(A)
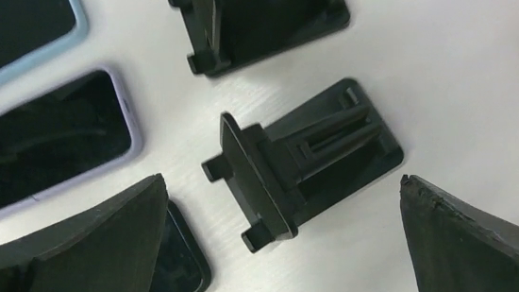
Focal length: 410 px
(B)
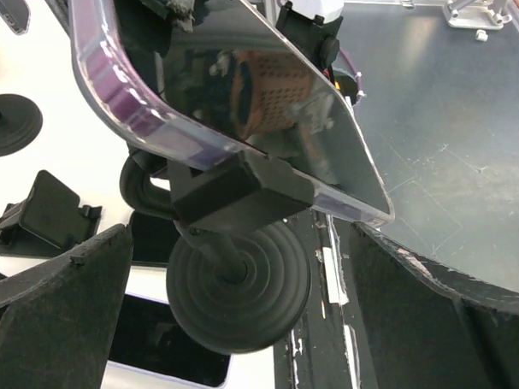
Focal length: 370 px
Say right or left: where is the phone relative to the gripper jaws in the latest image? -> left
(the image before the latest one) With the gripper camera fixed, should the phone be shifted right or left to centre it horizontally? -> right
